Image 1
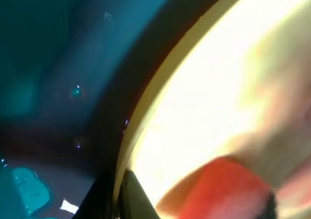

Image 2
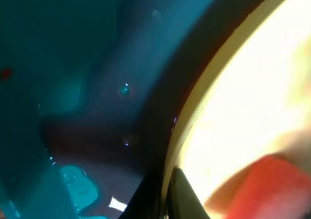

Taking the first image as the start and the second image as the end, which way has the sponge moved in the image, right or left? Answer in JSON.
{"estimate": "right"}
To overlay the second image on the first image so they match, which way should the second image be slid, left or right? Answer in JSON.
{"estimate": "left"}
